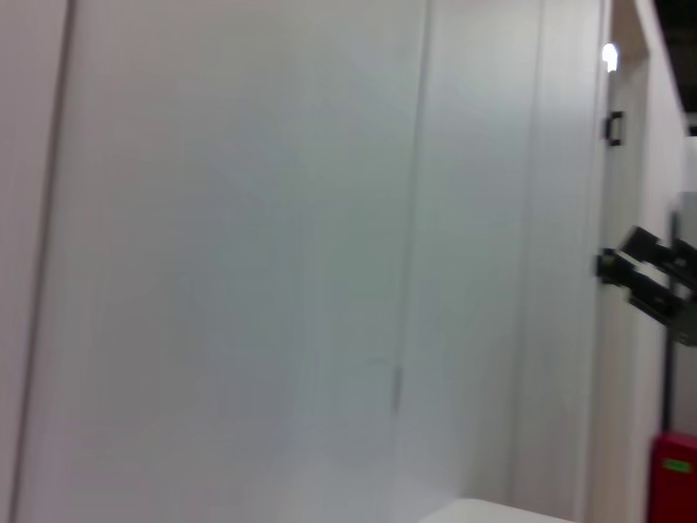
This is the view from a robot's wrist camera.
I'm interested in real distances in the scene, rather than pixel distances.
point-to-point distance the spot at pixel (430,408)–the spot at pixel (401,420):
2.7 inches
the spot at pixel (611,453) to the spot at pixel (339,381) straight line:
42.0 inches
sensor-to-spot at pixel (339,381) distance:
23.1 inches
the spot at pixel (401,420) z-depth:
26.9 inches
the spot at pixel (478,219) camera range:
32.6 inches
